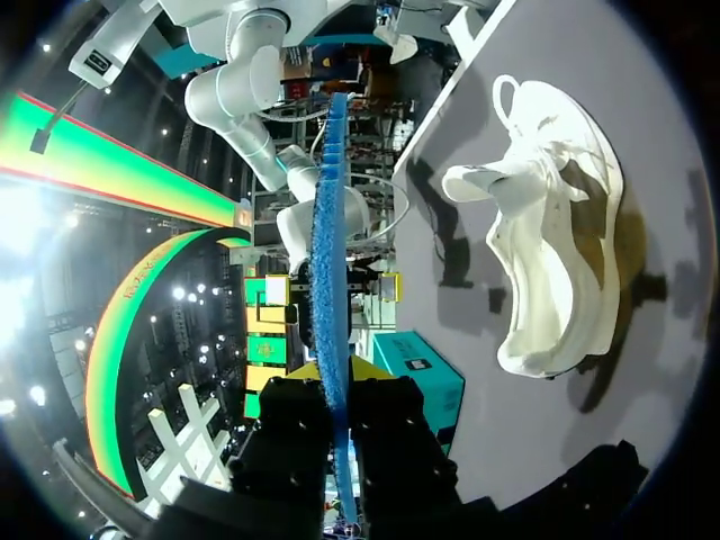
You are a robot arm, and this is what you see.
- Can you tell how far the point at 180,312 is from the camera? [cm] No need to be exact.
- 425 centimetres
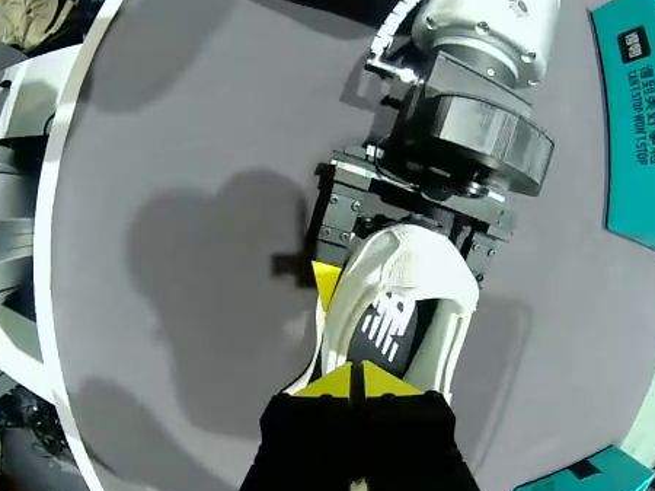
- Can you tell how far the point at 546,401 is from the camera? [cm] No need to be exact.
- 28 centimetres
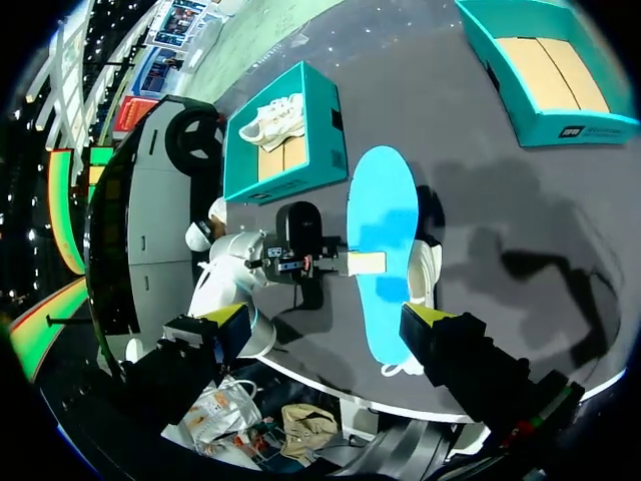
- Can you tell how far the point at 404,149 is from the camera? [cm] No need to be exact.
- 40 centimetres
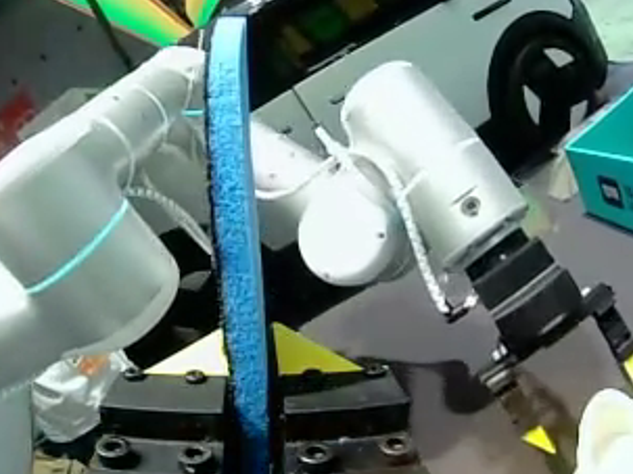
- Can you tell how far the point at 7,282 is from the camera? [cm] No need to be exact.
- 31 centimetres
